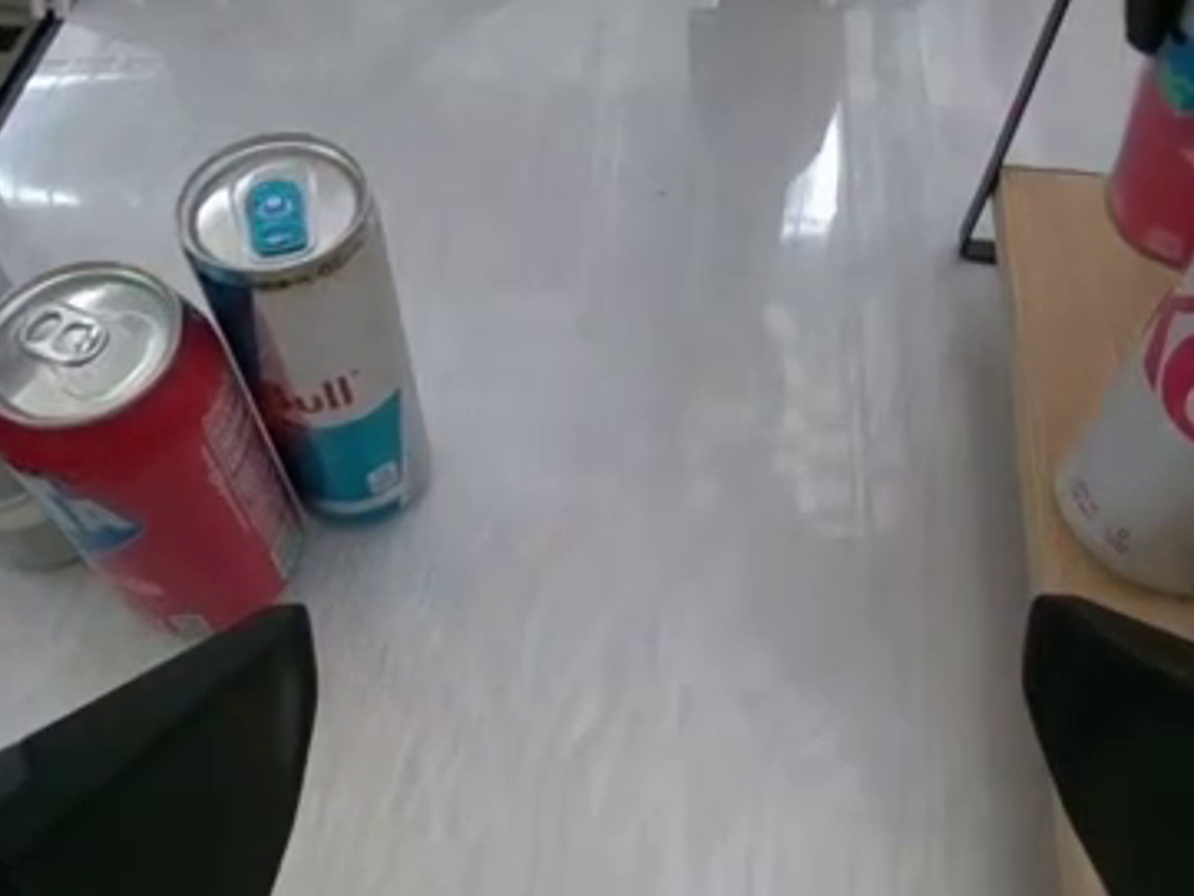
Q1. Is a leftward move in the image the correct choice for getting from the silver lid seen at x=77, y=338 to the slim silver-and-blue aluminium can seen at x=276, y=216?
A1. no

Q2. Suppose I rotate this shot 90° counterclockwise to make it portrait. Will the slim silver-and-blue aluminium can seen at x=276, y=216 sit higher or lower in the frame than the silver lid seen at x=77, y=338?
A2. higher

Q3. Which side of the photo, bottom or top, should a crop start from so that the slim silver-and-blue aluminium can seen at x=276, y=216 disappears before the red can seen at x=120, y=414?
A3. top

